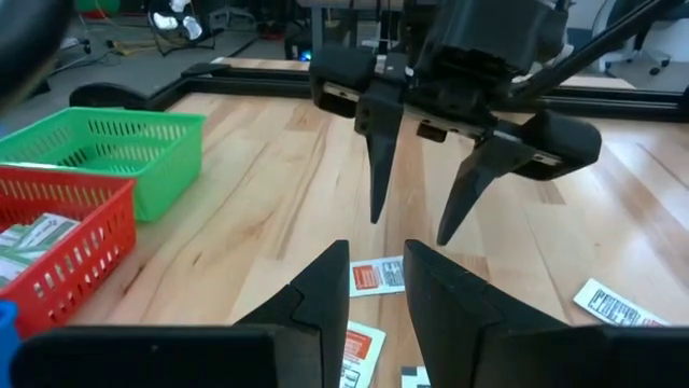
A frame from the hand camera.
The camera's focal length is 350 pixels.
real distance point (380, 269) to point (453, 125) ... 115 millimetres
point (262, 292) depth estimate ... 242 millimetres
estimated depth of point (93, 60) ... 3427 millimetres
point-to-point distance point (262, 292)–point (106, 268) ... 112 millimetres
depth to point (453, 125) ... 235 millimetres
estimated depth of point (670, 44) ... 2996 millimetres
